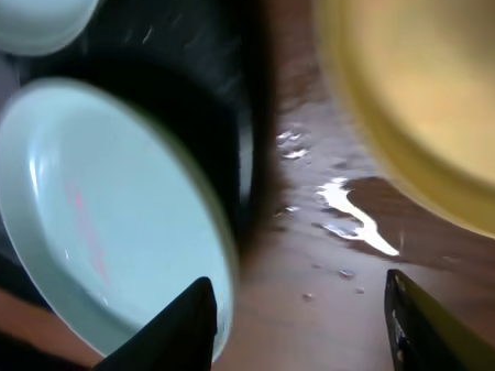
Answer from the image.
fingertips → the yellow plate at (x=485, y=64) = 0.112 metres
